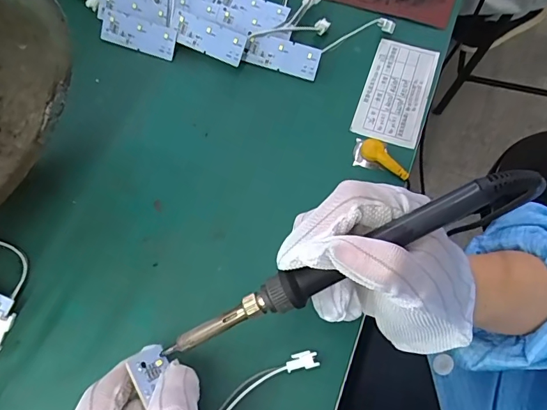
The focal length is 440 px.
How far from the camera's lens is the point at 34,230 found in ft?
0.997

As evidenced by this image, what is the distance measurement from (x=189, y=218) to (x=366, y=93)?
0.171 m

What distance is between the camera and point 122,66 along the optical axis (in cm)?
36.6

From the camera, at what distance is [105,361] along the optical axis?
0.896 ft

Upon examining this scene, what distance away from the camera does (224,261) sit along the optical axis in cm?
29.3

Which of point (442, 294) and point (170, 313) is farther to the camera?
point (170, 313)

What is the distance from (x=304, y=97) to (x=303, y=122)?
26 millimetres

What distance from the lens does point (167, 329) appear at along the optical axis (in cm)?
28.0

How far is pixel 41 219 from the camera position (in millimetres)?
308

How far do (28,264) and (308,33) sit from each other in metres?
0.270

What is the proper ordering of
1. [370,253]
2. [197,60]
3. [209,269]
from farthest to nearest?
[197,60], [209,269], [370,253]

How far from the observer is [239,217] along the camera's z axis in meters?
0.305

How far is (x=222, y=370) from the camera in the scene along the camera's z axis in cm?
26.7

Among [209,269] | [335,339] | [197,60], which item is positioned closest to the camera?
[335,339]

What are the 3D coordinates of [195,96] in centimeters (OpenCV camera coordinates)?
(-6.1, -8.6, 35.1)

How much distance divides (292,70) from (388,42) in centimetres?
9.0

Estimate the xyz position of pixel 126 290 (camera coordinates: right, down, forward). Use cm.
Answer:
(-9.5, 5.6, 29.1)

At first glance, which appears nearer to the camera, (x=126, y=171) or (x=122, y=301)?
(x=122, y=301)

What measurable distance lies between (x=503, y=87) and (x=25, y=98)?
3.805ft

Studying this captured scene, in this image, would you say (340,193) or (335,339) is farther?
(335,339)

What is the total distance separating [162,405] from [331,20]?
317mm

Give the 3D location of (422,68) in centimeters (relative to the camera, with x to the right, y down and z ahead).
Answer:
(12.3, -11.3, 36.2)

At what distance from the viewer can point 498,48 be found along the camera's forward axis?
45.77 inches
